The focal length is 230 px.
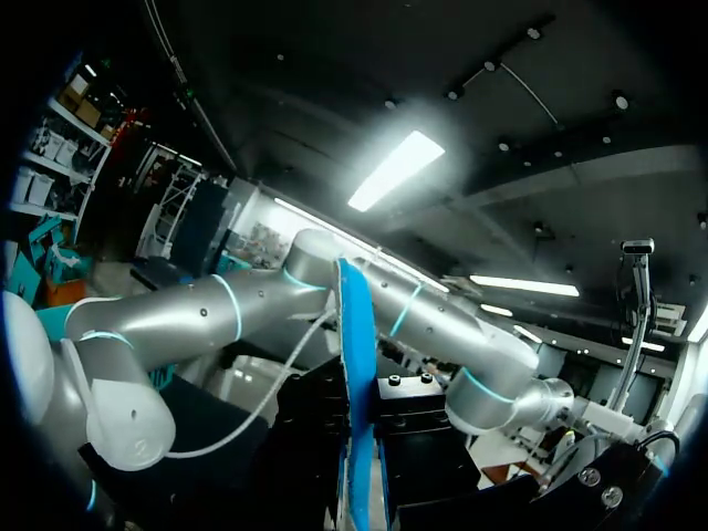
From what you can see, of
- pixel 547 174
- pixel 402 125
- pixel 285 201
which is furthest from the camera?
pixel 285 201

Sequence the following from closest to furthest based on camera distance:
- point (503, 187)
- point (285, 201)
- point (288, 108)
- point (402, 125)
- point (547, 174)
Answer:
point (547, 174)
point (503, 187)
point (402, 125)
point (288, 108)
point (285, 201)

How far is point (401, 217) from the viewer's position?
3863mm

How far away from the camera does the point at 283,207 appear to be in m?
4.794

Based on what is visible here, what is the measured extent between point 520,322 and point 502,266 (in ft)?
8.871

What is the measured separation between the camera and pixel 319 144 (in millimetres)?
3047

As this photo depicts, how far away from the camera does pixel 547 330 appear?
4.693m

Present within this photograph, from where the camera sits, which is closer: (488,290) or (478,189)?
(478,189)

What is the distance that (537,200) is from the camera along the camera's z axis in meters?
2.086

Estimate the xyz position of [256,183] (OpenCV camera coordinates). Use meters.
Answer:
(-2.390, -2.034, 4.661)

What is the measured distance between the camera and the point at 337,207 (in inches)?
182.68

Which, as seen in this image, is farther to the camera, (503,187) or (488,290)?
(488,290)

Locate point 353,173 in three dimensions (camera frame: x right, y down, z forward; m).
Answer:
(-0.121, -1.534, 3.385)

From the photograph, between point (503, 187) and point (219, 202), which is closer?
point (219, 202)

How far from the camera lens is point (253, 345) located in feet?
3.970

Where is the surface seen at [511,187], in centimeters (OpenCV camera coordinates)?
(145.9, -82.6, 182.2)

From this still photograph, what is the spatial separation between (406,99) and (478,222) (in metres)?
2.039

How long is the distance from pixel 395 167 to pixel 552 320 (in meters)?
5.577

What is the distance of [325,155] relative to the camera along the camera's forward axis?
10.606ft

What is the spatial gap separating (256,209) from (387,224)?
9.410ft

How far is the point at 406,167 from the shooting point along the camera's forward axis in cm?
209.4

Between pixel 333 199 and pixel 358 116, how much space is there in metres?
2.245

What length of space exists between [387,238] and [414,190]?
176.4cm
